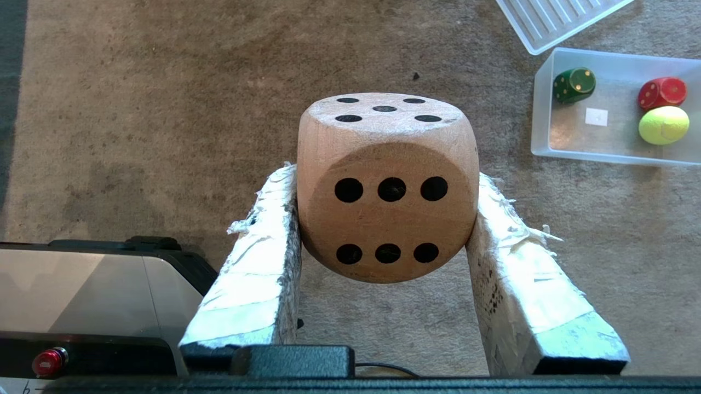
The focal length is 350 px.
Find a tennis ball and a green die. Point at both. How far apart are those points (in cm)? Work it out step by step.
Tennis ball: at (663, 126), depth ~ 61.5 cm
Green die: at (575, 81), depth ~ 61.3 cm
Gap in the image plane ~ 17.4 cm
Depth gap = 61.5 - 61.3 = 0.2 cm
Distance = sqrt(gap in the image plane**2 + depth gap**2) = sqrt(17.4**2 + 0.2**2) = 17.4 cm
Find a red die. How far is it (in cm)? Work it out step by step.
Location: (663, 92)
Opposite edges: (659, 77), (663, 105)
Apparent size = sqrt((663 - 659)**2 + (105 - 77)**2) = 28 px
True size ~ 5.1 cm
Distance = focal length * true size / apparent size = 350 * 5.1 / 28 = 63.7 cm
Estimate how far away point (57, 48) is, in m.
0.679
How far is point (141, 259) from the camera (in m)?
0.399
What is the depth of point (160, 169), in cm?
66.4
